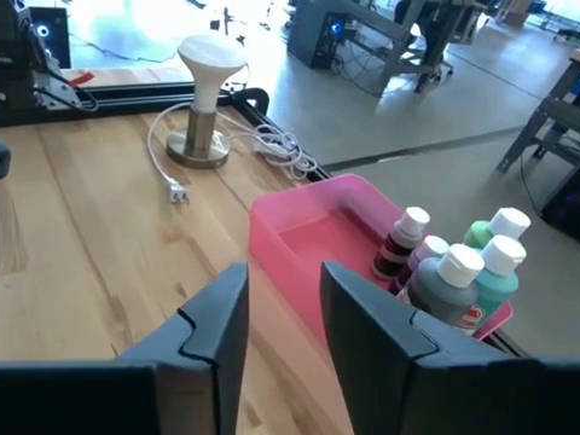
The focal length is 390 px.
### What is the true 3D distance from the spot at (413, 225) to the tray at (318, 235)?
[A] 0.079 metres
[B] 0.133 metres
B

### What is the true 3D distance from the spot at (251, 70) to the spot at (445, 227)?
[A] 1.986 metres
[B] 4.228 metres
A

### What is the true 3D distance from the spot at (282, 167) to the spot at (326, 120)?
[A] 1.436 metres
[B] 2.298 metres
B

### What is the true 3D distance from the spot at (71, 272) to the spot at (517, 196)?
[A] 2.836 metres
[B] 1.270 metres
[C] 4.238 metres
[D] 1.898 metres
A

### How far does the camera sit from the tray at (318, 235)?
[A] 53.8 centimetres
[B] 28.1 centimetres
A

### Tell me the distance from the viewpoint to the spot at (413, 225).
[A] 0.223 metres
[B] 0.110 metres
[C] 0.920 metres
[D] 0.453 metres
D

